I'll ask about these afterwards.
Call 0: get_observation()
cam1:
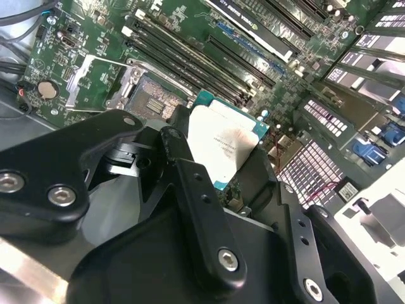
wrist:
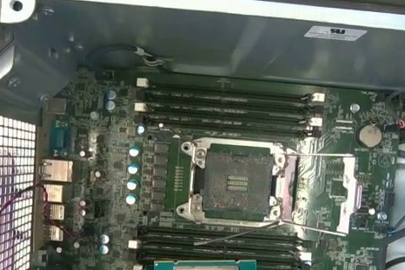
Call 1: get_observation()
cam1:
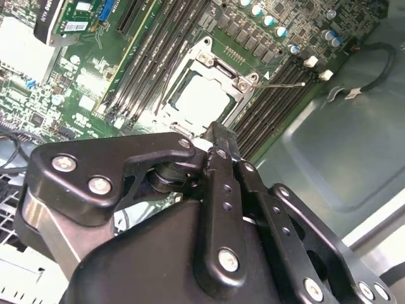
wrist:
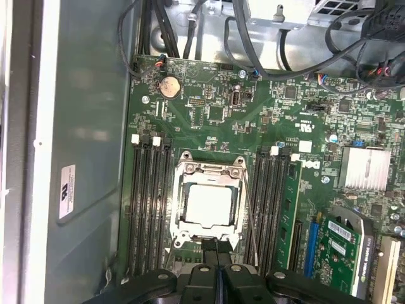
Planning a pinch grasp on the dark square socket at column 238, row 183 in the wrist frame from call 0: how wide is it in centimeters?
5.9
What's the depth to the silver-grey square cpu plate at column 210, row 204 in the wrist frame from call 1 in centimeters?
25.8
